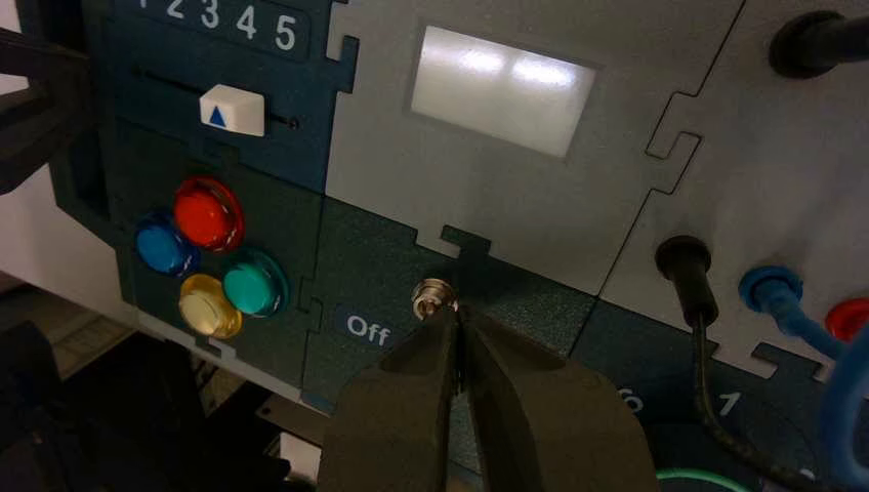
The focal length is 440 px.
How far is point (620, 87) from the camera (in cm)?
11.5
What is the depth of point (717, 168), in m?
0.114
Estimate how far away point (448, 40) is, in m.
0.126
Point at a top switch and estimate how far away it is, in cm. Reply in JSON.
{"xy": [231, 107], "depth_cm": 14.3}
